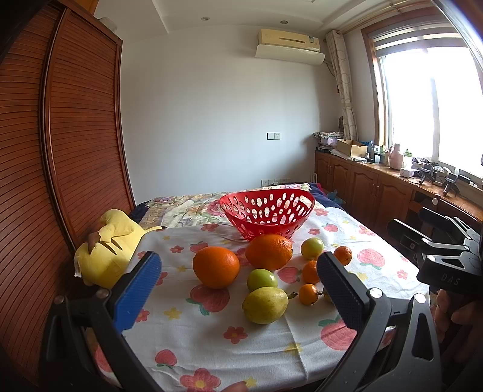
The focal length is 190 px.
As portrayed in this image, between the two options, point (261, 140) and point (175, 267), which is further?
point (261, 140)

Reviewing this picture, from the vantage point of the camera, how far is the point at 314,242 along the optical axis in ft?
1.229

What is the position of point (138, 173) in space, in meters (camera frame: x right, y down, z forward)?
(-1.313, -0.339, 2.135)

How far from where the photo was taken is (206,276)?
0.982 feet

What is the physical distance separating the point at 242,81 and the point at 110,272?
7.316 feet

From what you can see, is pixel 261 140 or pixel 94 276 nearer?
pixel 94 276

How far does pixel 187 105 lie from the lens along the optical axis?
1.925m

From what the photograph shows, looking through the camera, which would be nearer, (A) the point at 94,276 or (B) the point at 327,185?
(A) the point at 94,276

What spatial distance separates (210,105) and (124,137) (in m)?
1.173

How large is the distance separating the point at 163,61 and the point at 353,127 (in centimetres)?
244.9

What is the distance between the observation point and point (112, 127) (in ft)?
3.129

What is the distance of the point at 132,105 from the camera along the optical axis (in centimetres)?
180.1

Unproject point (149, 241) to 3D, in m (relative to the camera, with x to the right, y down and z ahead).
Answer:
(-0.267, 0.120, 0.488)

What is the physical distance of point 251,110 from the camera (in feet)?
6.694

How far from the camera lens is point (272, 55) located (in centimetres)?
171.0

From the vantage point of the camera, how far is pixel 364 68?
4.445 ft

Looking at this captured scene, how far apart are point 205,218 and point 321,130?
1978mm

